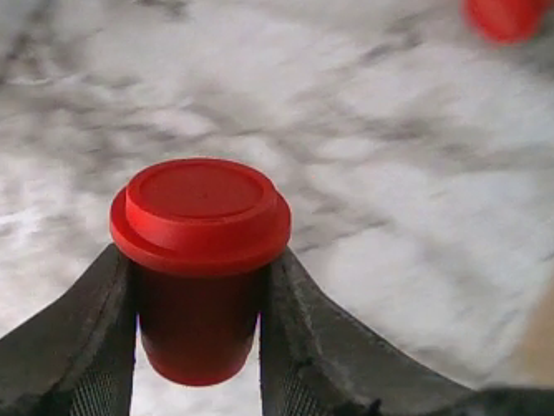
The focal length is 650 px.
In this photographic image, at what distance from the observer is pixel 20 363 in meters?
0.078

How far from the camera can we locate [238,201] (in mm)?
124

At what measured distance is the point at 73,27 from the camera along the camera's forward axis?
1.166ft

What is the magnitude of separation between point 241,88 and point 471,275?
5.62 inches

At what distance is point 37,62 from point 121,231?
277mm

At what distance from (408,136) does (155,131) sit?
0.425 ft

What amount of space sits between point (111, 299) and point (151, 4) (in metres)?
0.276

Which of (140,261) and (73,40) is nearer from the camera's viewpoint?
(140,261)

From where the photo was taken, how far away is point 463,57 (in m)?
0.312

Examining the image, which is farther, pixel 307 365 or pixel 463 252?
pixel 463 252

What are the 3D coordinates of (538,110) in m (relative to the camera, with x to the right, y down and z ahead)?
(0.117, -0.044, 0.304)

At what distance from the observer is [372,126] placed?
31.9cm

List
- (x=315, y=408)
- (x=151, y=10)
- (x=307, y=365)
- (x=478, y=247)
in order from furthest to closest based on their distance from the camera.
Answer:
(x=151, y=10) → (x=478, y=247) → (x=307, y=365) → (x=315, y=408)

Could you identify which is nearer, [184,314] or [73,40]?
[184,314]

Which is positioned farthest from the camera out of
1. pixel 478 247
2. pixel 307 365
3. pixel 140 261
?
pixel 478 247

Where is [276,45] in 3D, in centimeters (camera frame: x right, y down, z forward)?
(-0.1, -8.3, 33.1)

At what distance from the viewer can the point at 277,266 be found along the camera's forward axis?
0.408 feet

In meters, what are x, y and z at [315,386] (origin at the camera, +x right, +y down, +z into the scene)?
(0.004, 0.020, 0.074)

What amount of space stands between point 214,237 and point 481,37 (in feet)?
0.778

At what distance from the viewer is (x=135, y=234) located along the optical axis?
0.393 feet

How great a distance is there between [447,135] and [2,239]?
0.245 metres

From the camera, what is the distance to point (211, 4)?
33.9 cm

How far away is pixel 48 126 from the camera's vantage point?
35.5 centimetres
